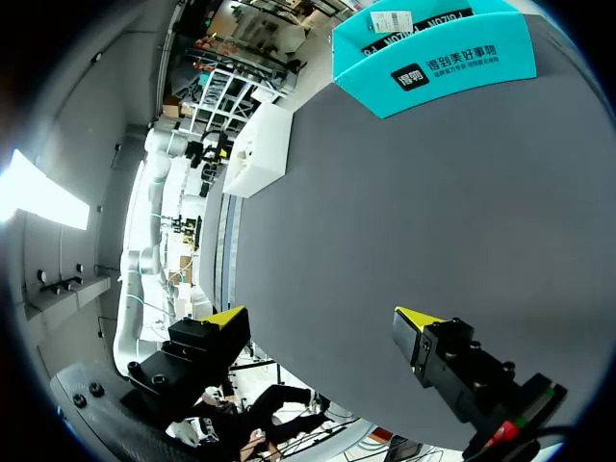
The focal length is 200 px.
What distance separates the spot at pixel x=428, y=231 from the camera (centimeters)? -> 30.2 cm
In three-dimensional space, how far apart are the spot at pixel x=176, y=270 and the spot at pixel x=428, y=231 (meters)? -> 4.802 m
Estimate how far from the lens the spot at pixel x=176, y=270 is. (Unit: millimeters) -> 3606 mm
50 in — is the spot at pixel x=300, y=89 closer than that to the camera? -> No
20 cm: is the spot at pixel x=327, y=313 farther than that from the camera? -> Yes
